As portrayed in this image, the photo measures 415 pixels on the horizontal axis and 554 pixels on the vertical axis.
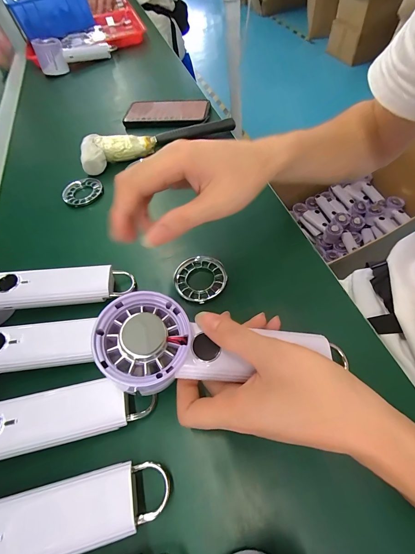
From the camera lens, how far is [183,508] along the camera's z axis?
0.193 metres

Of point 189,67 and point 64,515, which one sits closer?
point 64,515

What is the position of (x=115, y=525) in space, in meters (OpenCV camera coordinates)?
(-0.060, 0.162, 0.174)

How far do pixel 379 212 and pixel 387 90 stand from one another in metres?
0.940

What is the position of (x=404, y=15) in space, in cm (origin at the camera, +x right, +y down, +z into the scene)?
(119.2, -157.9, 156.5)

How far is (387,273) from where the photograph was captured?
0.357 metres

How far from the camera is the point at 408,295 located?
31.5cm

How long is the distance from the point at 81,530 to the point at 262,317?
18.7 centimetres

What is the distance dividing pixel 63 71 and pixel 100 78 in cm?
8.5

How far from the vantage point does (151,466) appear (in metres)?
0.200

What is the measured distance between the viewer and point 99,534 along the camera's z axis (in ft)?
0.562

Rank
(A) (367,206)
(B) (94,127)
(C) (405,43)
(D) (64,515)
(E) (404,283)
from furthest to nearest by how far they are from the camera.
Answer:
(A) (367,206)
(B) (94,127)
(E) (404,283)
(C) (405,43)
(D) (64,515)

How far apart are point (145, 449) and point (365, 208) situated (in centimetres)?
119.6

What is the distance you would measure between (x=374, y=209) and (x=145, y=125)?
968 millimetres

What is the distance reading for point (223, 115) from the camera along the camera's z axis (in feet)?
6.913

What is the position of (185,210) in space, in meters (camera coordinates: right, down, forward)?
(-0.016, -0.051, 0.201)

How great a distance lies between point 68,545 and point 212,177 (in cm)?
26.3

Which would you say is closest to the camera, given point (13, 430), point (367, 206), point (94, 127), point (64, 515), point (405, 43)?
point (64, 515)

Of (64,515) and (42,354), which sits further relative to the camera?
(42,354)

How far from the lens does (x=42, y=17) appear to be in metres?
0.711

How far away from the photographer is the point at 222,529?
18.4 cm

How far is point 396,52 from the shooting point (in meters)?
0.239

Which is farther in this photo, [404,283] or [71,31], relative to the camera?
[71,31]
